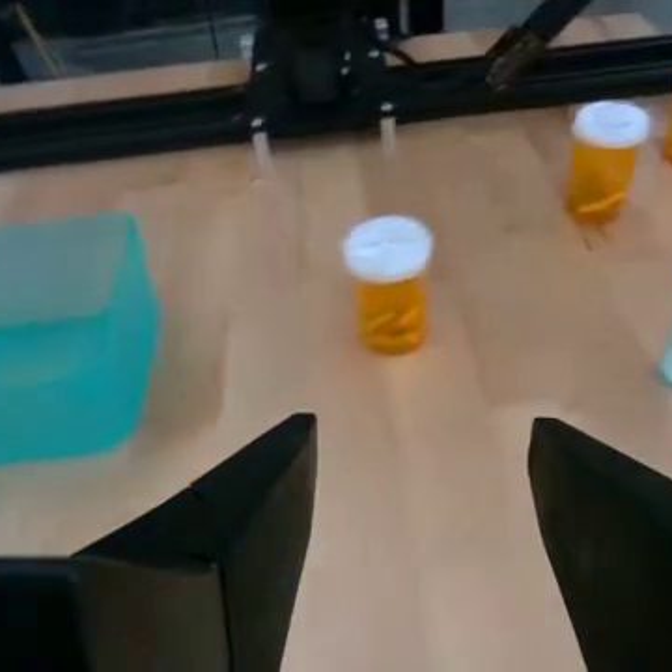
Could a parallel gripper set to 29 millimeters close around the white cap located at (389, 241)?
No

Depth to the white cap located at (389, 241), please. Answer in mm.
I'd estimate 304 millimeters.

